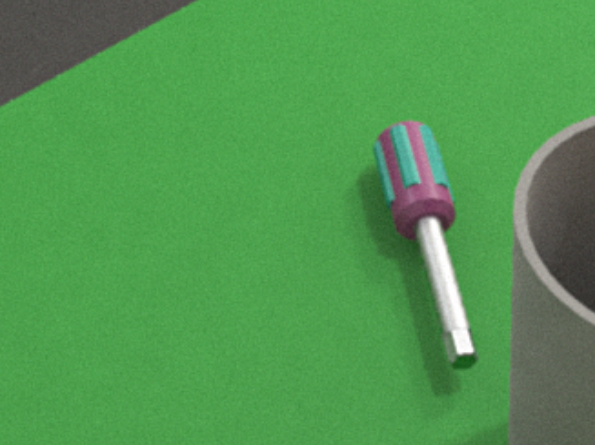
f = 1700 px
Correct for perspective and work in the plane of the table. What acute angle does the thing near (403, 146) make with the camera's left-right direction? 81°.
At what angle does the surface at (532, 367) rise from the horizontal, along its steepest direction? 83°.
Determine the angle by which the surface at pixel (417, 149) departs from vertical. 82°.
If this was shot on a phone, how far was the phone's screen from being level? 43°.
